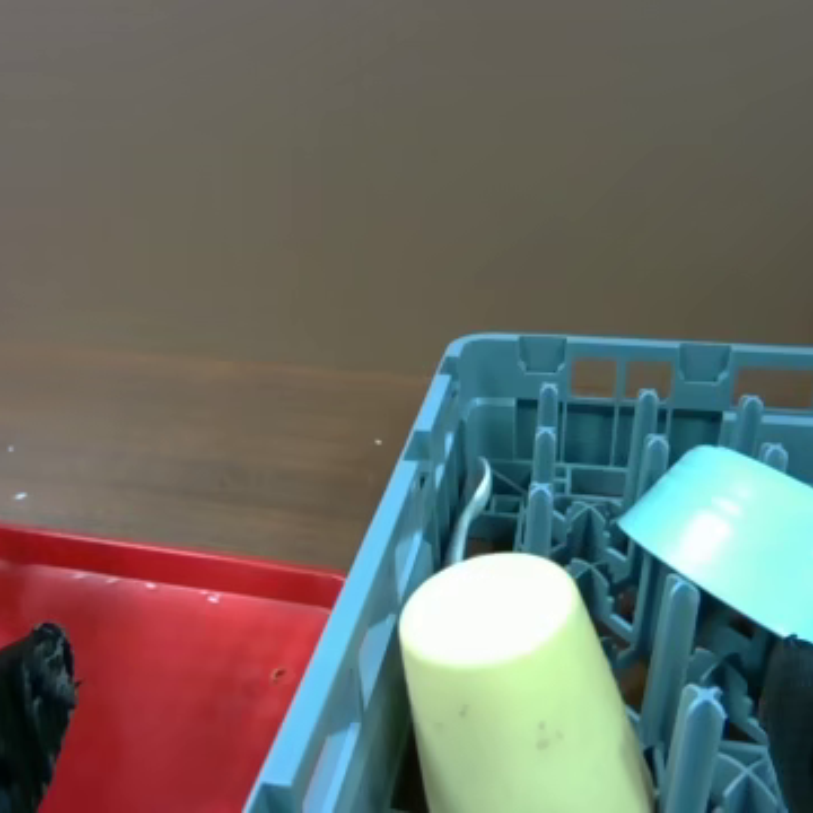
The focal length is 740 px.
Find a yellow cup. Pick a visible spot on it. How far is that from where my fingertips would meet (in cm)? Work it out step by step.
Where the fingertips would meet: at (414, 672), depth ~ 9.5 cm
Yellow cup: at (520, 719), depth ~ 20.5 cm
Forward = object depth - fingertip depth = 20.5 - 9.5 = 11.0 cm
Right of the fingertips ~ 3.0 cm
Down from the fingertips ~ 5.4 cm
Distance = sqrt(forward**2 + right**2 + down**2) = sqrt(11.0**2 + 3.0**2 + 5.4**2) = 12.6 cm
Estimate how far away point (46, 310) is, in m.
0.74
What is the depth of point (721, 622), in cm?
28.7
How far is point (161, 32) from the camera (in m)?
0.60
